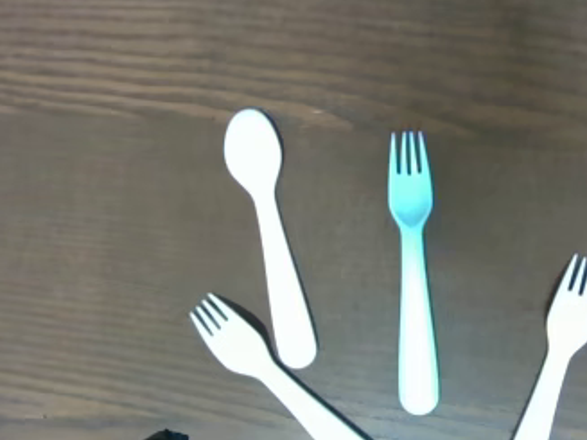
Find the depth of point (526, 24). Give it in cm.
Roughly 34.4 cm.

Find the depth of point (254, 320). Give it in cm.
Roughly 35.0 cm.

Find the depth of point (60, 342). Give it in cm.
Roughly 37.8 cm.

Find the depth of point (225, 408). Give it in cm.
Roughly 34.4 cm.

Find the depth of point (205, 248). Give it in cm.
Roughly 36.6 cm.

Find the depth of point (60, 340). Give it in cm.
Roughly 37.8 cm.

